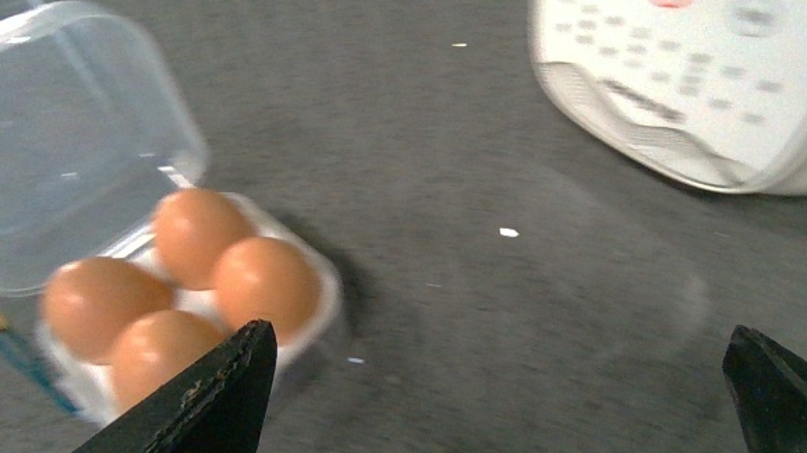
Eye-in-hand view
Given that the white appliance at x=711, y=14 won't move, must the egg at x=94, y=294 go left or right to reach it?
right

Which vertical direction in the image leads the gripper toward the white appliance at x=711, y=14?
up

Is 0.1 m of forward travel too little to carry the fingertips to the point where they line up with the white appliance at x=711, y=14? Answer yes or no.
yes

